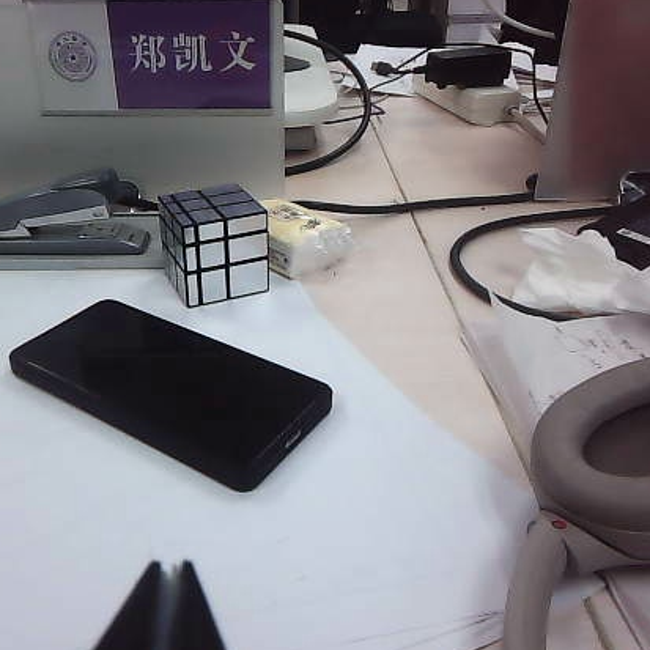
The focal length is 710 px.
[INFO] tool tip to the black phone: 272 millimetres
